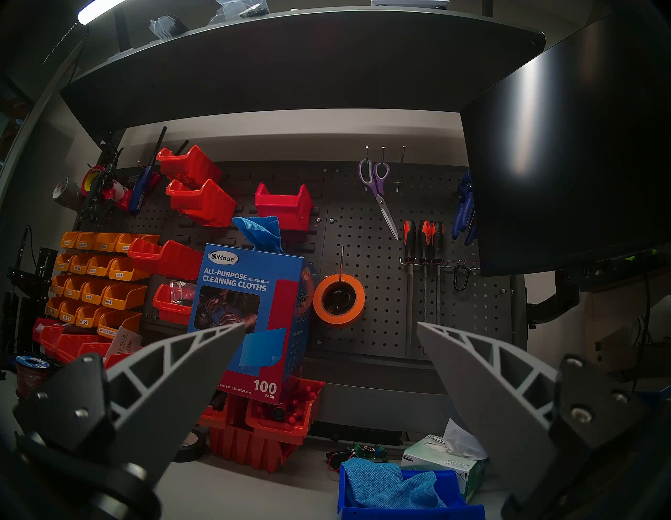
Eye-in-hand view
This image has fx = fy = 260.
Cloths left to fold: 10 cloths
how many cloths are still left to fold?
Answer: There are 10 cloths left to fold.
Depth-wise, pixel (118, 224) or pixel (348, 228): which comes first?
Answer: pixel (348, 228)
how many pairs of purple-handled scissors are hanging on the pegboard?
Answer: There is one pair of purple-handled scissors on the pegboard.
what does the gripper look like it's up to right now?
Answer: It seems to be reaching toward the box of cleaning cloths at the workbench, with its jaws open and nothing clearly held.
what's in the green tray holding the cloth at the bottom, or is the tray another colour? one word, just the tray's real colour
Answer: Blue
